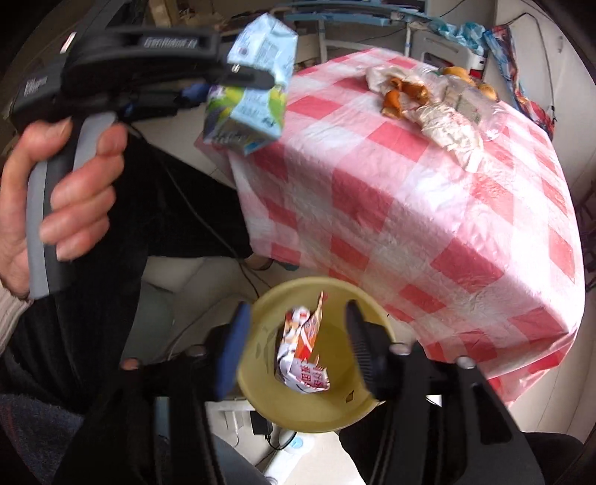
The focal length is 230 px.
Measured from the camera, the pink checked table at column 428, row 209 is 0.152 m away.
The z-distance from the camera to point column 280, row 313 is 0.370 m.
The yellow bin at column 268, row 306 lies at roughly 0.323 m from the camera.
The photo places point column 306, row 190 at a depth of 0.233 m.
